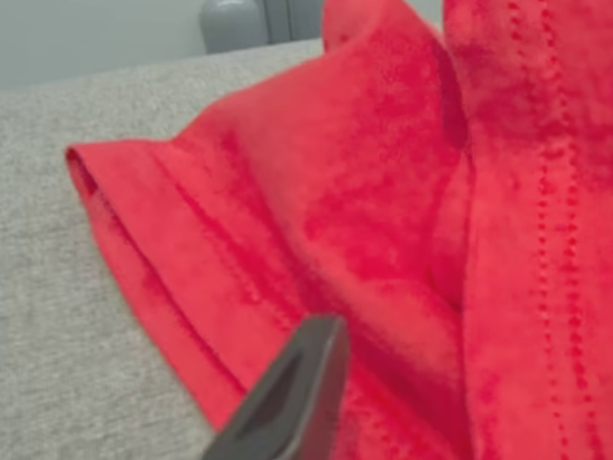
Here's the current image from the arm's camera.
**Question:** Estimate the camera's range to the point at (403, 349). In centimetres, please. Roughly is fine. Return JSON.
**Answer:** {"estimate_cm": 11}

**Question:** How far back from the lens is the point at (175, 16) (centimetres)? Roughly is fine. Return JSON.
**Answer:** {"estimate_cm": 53}

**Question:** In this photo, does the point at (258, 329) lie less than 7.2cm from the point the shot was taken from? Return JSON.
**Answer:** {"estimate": false}

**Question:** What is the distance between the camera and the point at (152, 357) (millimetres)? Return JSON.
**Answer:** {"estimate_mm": 141}

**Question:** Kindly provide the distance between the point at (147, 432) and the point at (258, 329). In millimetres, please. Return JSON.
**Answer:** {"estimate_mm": 24}

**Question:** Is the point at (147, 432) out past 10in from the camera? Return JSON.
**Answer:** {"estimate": false}

